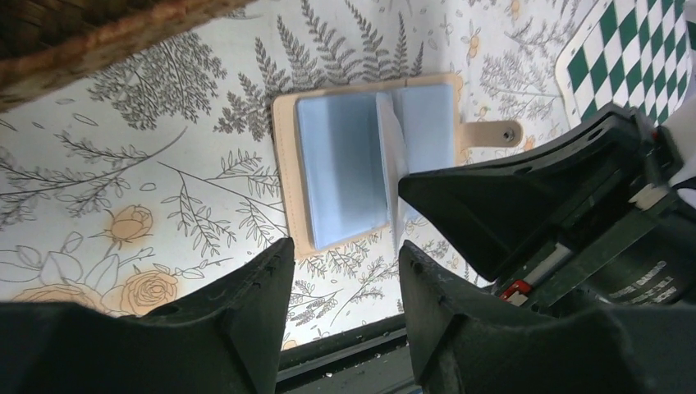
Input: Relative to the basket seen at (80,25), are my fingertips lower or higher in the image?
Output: lower
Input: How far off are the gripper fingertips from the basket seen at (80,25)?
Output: about 0.142 metres
